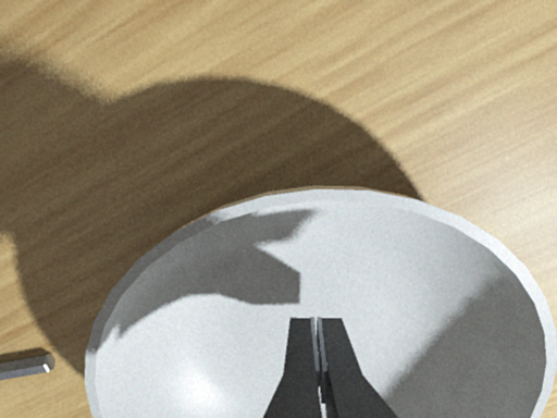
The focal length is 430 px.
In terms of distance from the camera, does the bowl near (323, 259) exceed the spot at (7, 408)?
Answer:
No.
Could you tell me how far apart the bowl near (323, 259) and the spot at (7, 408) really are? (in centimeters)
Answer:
14.9 centimetres.
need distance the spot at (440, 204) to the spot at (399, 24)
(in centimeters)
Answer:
5.8 centimetres.
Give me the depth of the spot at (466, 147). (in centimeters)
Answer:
13.4 centimetres.
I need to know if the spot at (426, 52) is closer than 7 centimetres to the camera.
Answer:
No.
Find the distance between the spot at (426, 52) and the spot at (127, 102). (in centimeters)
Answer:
8.8 centimetres.
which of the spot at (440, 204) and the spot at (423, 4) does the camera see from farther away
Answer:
The spot at (440, 204).
